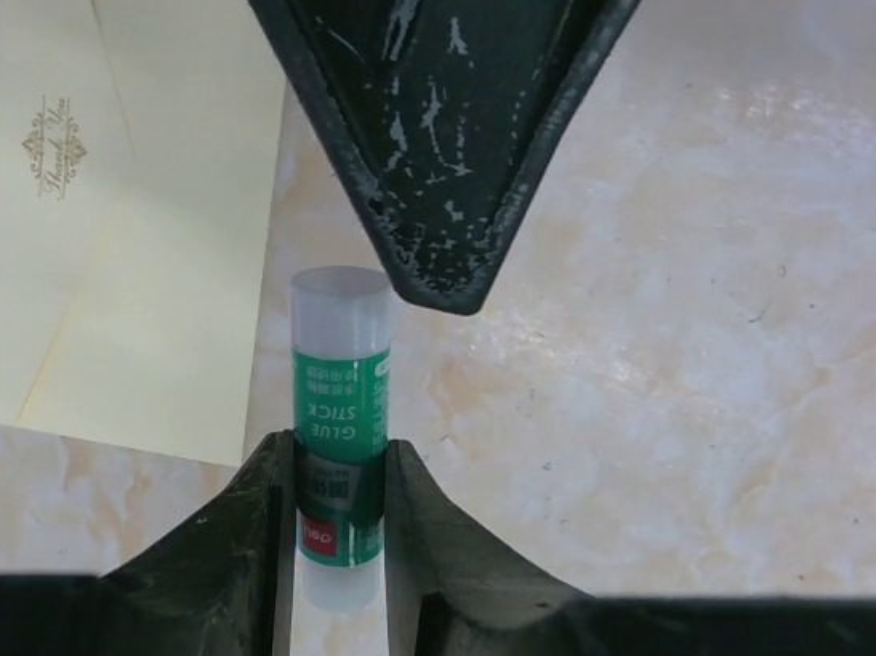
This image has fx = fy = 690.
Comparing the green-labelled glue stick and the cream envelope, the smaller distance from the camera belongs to the green-labelled glue stick.
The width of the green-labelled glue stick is 0.017 metres.
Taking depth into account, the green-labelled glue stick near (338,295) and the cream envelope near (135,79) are 0.167 metres apart.
